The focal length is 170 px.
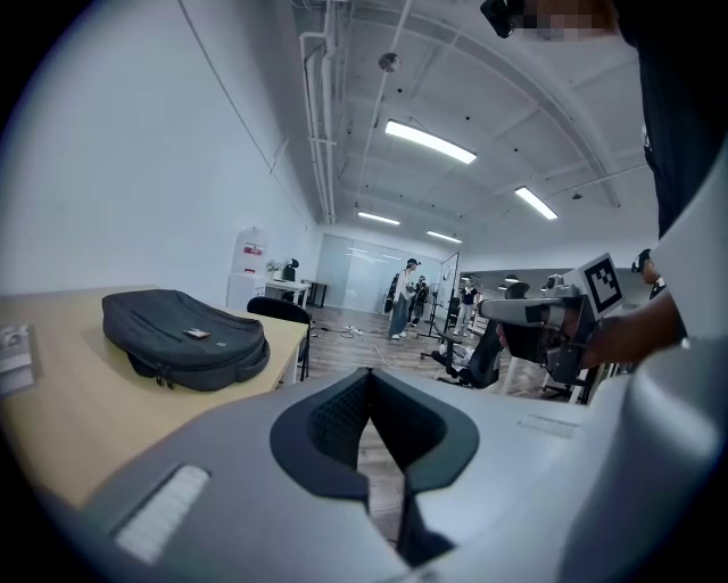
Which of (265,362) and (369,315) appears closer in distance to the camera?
(265,362)

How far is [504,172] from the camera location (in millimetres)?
2094

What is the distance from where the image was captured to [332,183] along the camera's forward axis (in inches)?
102.46

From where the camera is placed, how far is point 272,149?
4.573 ft

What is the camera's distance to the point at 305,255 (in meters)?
3.852

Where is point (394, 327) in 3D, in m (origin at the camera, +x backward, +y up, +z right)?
(-3.096, -0.719, 0.513)

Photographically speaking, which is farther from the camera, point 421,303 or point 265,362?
point 421,303

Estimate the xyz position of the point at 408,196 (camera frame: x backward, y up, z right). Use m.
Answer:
(-3.829, 2.231, 1.035)

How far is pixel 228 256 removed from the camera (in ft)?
4.102

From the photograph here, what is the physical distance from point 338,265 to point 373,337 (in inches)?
88.39

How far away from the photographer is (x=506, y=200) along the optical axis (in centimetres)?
278.2

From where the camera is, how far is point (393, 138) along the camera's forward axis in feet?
7.125

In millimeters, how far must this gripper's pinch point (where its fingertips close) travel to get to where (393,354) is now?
2404

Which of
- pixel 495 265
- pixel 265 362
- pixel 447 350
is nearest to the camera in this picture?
pixel 265 362

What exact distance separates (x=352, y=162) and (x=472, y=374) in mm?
3782

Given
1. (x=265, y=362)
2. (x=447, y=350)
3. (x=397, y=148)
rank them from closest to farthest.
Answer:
(x=265, y=362)
(x=447, y=350)
(x=397, y=148)

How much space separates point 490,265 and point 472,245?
0.850 meters

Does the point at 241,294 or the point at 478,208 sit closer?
the point at 241,294

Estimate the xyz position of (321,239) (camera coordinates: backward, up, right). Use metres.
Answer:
(-4.269, 1.253, -1.155)

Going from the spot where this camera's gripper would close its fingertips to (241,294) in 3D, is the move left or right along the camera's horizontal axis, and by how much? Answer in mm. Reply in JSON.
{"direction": "left", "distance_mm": 1129}

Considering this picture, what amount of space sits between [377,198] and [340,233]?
1.269 metres

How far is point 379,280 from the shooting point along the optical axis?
14.657ft

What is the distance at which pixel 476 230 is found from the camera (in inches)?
167.93

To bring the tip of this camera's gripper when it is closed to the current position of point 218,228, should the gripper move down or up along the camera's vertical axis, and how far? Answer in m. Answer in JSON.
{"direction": "up", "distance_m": 0.519}

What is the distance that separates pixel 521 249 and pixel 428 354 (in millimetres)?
3303

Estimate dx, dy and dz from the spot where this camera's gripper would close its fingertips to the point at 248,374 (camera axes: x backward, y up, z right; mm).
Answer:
(-170, -116, -240)

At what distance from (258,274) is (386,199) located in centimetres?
344.9
